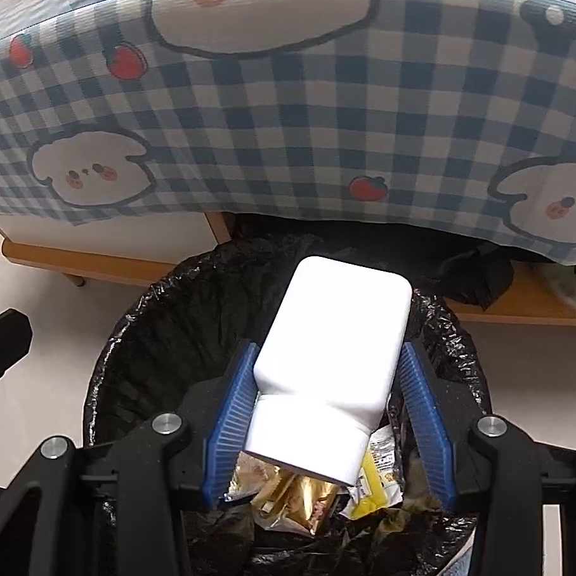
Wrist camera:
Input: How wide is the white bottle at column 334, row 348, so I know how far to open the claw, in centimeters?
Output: 3.9cm.
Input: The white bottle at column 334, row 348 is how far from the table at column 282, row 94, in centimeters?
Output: 12.8cm.
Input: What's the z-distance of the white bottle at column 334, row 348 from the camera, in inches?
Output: 4.4in.
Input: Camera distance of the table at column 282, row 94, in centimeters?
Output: 18.0cm.
